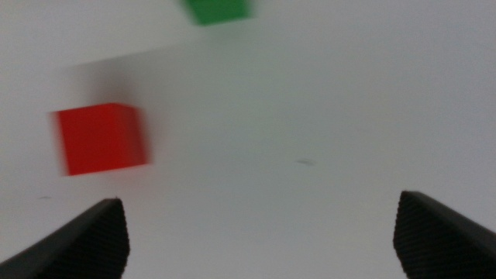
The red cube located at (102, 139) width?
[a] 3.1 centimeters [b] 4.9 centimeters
[b] 4.9 centimeters
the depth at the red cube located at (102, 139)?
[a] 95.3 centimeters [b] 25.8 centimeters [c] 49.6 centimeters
[b] 25.8 centimeters
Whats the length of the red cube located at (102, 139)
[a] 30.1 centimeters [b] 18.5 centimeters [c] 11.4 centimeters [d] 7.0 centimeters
[d] 7.0 centimeters
